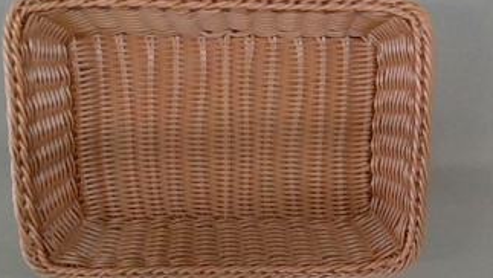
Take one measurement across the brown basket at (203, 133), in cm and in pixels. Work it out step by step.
Physical size ~ 34.2 cm
Opposite edges: (11, 134), (428, 134)
Apparent size = 428 - 11 = 417 px
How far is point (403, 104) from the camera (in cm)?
51.5
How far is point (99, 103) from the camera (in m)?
0.53
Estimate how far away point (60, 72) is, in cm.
51.4
